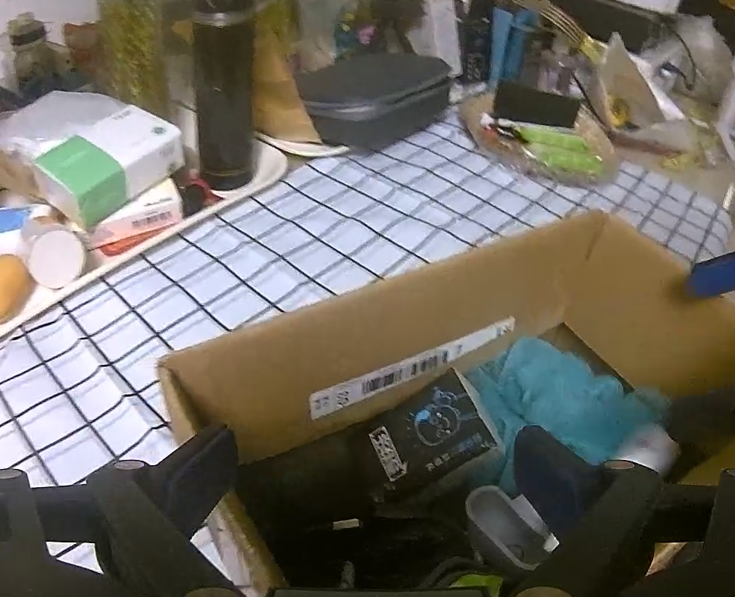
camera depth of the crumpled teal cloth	0.279 meters.
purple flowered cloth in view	No.
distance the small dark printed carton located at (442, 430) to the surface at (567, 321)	0.130 meters.
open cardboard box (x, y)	(381, 332)
